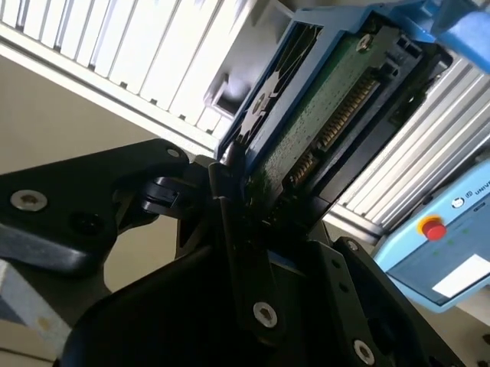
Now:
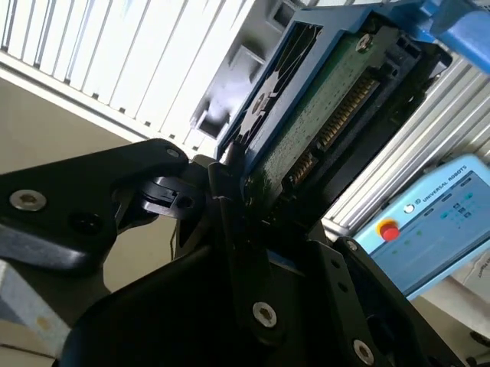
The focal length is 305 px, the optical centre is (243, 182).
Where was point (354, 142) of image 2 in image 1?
moved
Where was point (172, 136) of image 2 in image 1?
[182, 117]
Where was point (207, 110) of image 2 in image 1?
[226, 82]
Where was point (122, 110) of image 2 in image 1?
[124, 85]
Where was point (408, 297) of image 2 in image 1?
[446, 305]
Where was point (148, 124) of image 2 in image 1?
[154, 102]
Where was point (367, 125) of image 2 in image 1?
moved
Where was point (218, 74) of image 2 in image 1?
[239, 39]
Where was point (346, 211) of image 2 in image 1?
[380, 206]
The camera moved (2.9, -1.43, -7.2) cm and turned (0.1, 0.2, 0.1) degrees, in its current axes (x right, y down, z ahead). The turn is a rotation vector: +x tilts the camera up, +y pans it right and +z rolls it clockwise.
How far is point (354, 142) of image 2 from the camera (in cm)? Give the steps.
Same point in image 1: it moved, so can't triangulate
Estimated depth ≈ 9.4 cm
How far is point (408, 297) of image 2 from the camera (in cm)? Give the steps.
Same point in image 1: (446, 305)
Lens distortion: small
Without the rotation = (446, 305) rotated by (-0.1, -0.2, -0.1) degrees = (445, 305)
Parallax in x = 445 - 408 = 37 px
Pixels from centre = 445 - 243 = 202 px
Depth = (focal length × move right - pixels from centre × move ahead) / parallax = (305 × 2.9 - 202 × (-7.2)) / 37 = (884.5 - (-1454.4)) / 37 = 2338.9 / 37 = 63.2 cm
